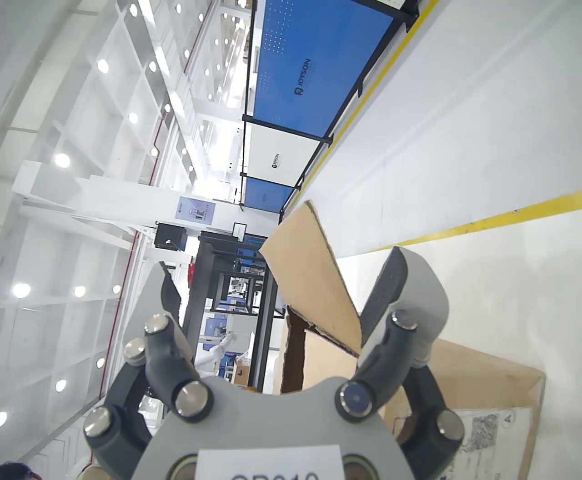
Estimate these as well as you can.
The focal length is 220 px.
Q1. Tell me whether the spot at (267, 289) is closer to the camera than the spot at (421, 407).
A1. No

Q2. Check if the spot at (386, 350) is closer to camera than the spot at (209, 214).
A2. Yes

Q3. Is it the spot at (288, 45) or the spot at (139, 332) that's farther from the camera?
A3. The spot at (288, 45)

Q4. Could you estimate how far the spot at (107, 298) is from the camera?
A4. 435.3 centimeters

Q5. Judging from the image, how far is the spot at (267, 289) from the spot at (288, 45)?
A5. 206.3 centimeters

